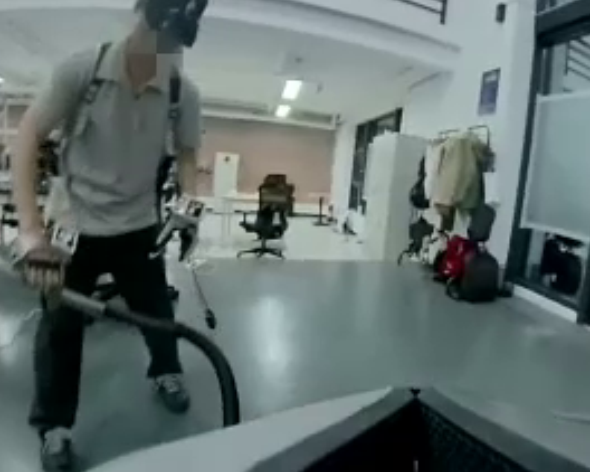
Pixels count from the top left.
Which is at less depth: the spot at pixel 260,305 or the spot at pixel 336,269?
(A) the spot at pixel 260,305
(B) the spot at pixel 336,269
A
Kindly provide the distance between the spot at pixel 260,305 and the spot at pixel 568,19.
(A) 7 feet
(B) 19 feet
(C) 32 feet
(D) 12 feet
D
Determine whether the spot at pixel 568,19 or the spot at pixel 539,32 is closer to the camera.
(A) the spot at pixel 539,32
(B) the spot at pixel 568,19
B
For this image, determine the depth of the spot at pixel 385,303.
(A) 5 feet
(B) 8 feet
B
Camera distance of the spot at pixel 495,262?
(A) 3 feet
(B) 8 feet
(C) 5 feet
B
What's the z-distance of the spot at pixel 582,200 from the camera?
(A) 17 feet
(B) 27 feet
(C) 7 feet
(D) 11 feet
C
